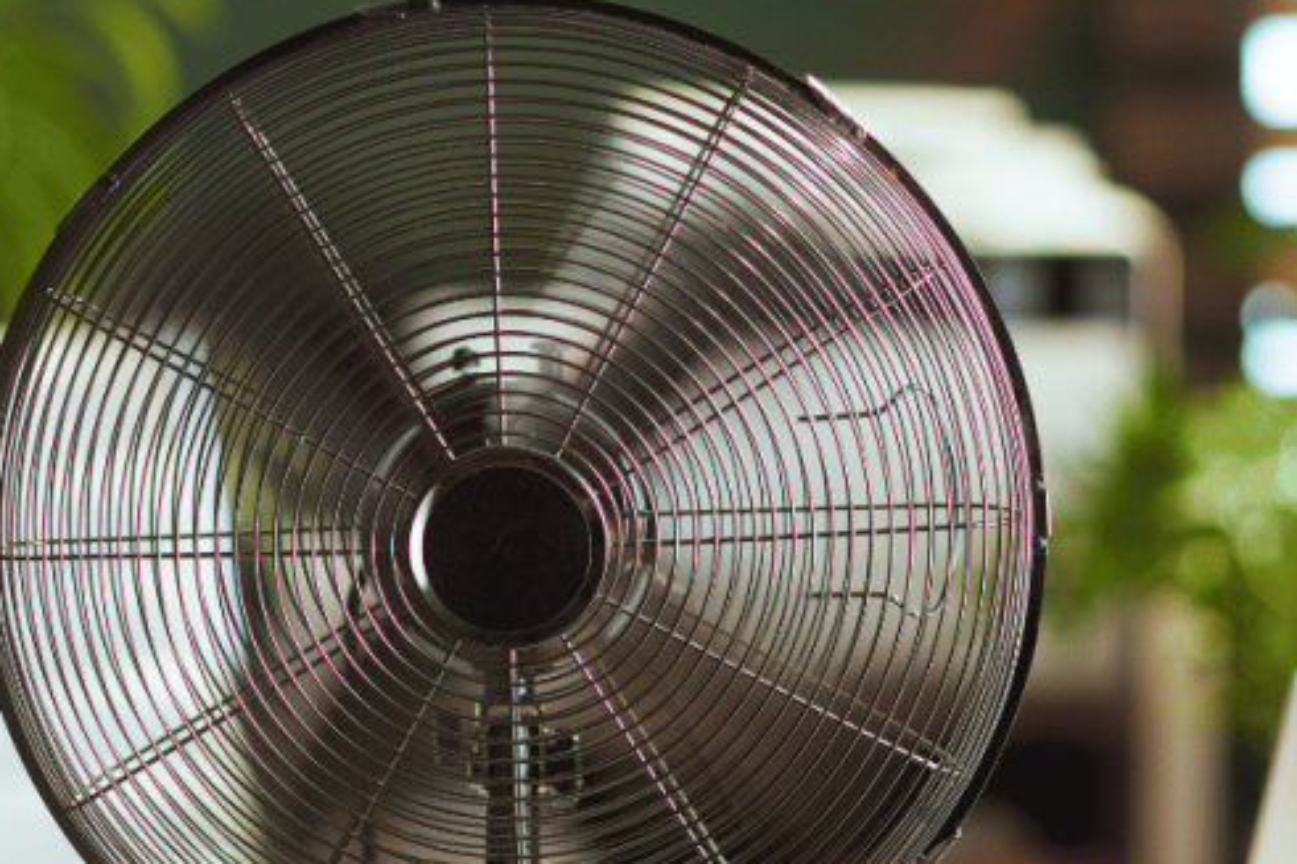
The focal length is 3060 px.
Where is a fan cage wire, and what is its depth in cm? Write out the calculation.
Pixel: (450, 355)
Edge pixels: (22, 307), (994, 754)
Apparent size = √((994 - 22)² + (754 - 307)²) = 1070 px
Physical size ≈ 41.1 cm
Depth = focal length · physical size / apparent size = 3060 · 41.1 / 1070 = 117.5 cm
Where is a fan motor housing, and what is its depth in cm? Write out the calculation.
Pixel: (508, 548)
Edge pixels: (413, 524), (600, 569)
Apparent size = √((600 - 413)² + (569 - 524)²) = 192 px
Physical size ≈ 7.3 cm
Depth = focal length · physical size / apparent size = 3060 · 7.3 / 192 = 116.3 cm
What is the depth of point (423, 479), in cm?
117.5
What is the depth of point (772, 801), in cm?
116.6
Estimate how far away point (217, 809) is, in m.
1.193
